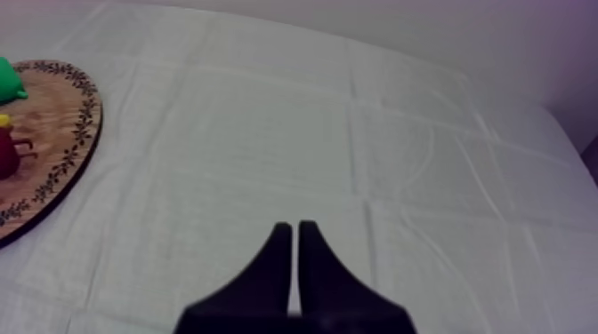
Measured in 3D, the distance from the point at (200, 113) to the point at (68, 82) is twenty centimetres.
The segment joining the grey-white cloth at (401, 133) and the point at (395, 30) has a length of twenty-six centimetres.
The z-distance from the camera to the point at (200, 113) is thirty-nine centimetres.
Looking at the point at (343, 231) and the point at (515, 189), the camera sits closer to the point at (343, 231).
